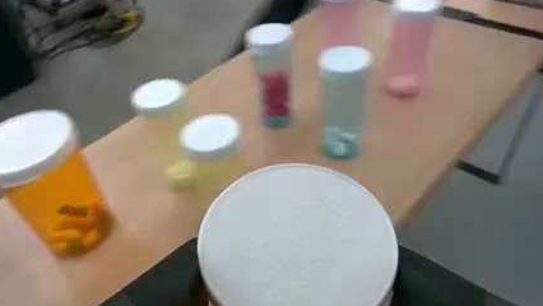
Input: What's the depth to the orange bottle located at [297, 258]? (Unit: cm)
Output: around 8.6 centimeters
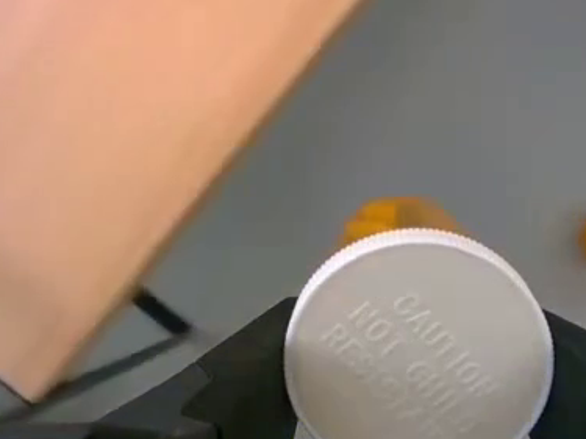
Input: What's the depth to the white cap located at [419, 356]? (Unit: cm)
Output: around 8.3 centimeters
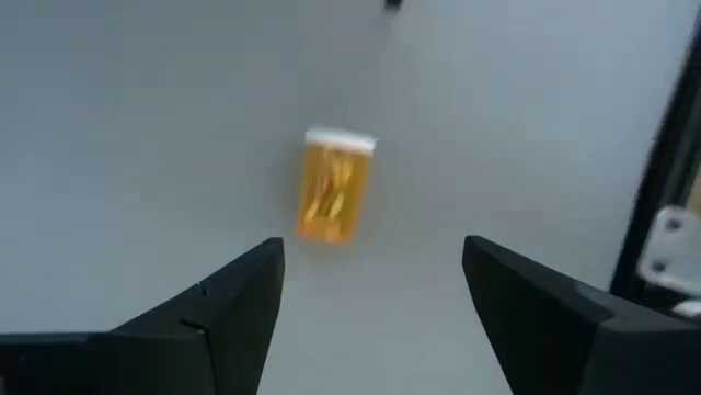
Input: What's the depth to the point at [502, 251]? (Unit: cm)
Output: around 9.5 centimeters
